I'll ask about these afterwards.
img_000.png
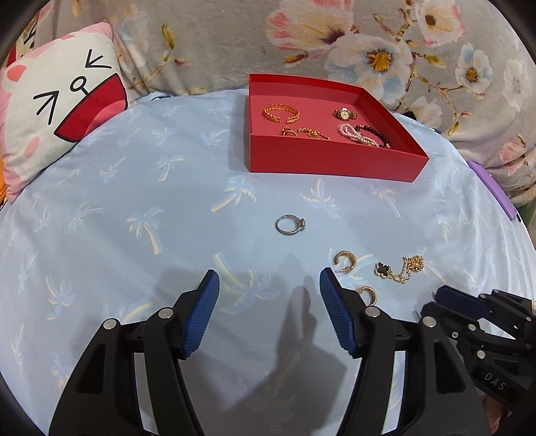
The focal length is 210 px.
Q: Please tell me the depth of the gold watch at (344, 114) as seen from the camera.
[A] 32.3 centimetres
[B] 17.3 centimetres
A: A
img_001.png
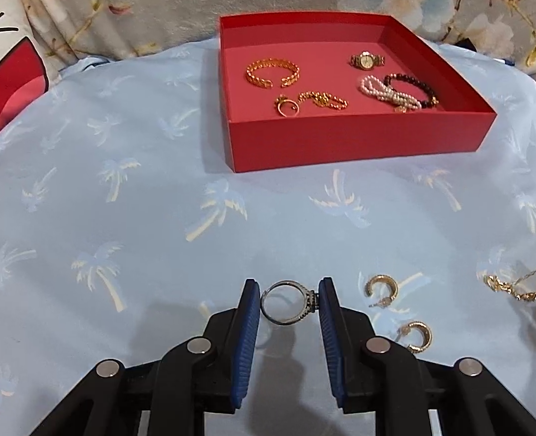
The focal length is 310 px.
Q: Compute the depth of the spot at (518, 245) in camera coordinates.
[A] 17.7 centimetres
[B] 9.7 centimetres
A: A
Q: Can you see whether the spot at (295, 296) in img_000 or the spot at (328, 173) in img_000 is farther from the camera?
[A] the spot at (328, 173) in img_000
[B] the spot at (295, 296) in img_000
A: A
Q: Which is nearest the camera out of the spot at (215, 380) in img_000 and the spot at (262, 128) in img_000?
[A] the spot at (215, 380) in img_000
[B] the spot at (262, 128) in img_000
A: A
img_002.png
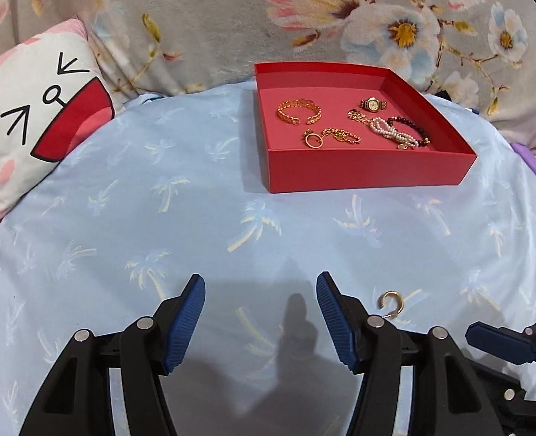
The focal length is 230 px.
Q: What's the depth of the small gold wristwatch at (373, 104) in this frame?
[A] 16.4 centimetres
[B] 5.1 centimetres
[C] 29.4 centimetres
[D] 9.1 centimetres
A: C
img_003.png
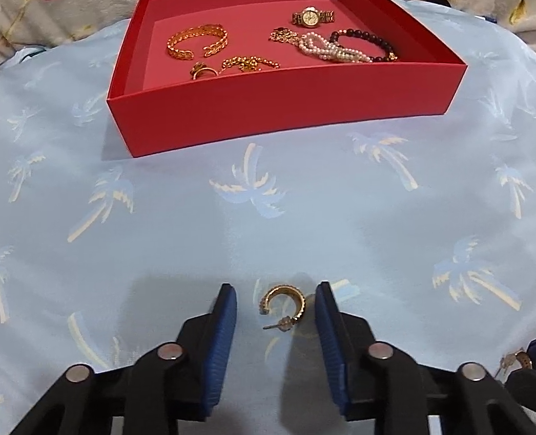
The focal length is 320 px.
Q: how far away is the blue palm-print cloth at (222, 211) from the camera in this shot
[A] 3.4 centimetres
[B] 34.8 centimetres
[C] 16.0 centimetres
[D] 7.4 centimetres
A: C
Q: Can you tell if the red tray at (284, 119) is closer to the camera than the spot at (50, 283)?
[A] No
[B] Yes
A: A
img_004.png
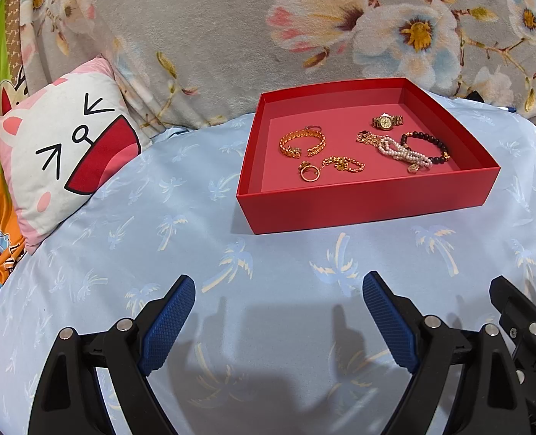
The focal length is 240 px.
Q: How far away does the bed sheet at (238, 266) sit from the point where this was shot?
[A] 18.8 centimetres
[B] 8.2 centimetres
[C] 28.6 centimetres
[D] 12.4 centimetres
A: A
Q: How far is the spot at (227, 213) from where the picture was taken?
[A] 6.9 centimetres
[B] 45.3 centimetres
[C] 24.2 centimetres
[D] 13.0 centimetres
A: C
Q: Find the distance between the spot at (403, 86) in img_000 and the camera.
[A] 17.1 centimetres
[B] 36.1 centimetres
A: B
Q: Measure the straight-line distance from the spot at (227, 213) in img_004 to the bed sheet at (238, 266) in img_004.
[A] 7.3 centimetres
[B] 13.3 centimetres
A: A
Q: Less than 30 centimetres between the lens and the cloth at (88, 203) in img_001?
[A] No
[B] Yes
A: B
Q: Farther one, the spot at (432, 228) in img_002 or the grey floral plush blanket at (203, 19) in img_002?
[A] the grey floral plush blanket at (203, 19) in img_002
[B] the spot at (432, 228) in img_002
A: A
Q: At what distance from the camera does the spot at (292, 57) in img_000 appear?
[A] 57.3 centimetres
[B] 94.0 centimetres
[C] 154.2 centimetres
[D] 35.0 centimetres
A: D
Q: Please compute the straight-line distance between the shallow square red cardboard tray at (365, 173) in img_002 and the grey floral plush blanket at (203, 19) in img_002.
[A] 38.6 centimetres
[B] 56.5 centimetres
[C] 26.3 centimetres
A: A
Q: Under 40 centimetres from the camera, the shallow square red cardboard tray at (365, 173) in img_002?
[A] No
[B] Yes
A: B
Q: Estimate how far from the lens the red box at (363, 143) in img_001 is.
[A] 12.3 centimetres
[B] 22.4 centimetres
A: B
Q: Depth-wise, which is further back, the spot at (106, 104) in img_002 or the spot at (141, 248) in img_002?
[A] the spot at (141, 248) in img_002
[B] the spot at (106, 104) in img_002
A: B
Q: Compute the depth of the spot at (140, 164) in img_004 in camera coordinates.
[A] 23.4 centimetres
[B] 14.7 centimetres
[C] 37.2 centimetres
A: C
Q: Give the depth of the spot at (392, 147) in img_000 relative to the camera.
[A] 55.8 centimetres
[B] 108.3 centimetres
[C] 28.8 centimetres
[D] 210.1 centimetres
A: C
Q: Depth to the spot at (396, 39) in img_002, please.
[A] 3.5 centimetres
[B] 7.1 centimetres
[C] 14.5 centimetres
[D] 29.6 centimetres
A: D
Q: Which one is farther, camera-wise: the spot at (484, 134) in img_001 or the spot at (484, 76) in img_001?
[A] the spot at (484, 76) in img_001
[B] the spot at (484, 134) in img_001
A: A
